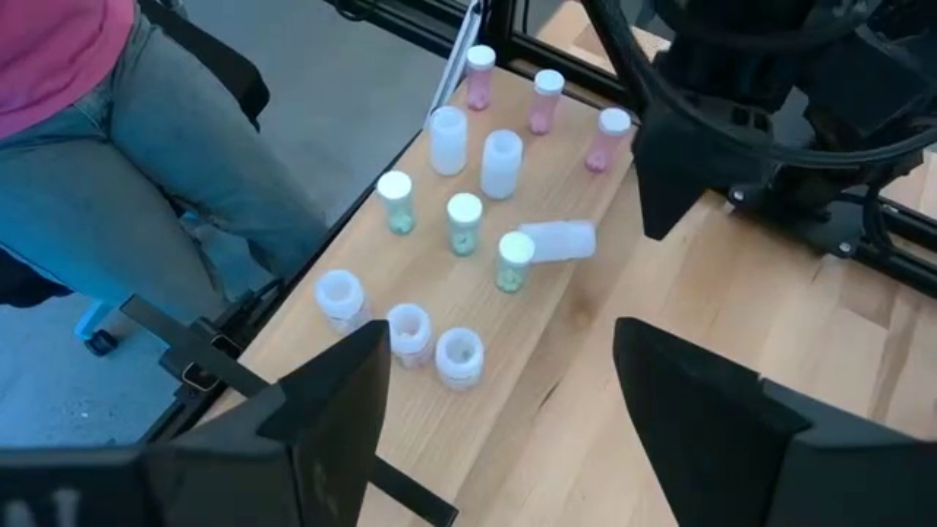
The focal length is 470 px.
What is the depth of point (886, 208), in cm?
48.2
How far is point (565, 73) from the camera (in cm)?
57.4
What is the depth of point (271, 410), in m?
0.06
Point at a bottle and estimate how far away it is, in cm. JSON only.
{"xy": [548, 81], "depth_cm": 43.3}
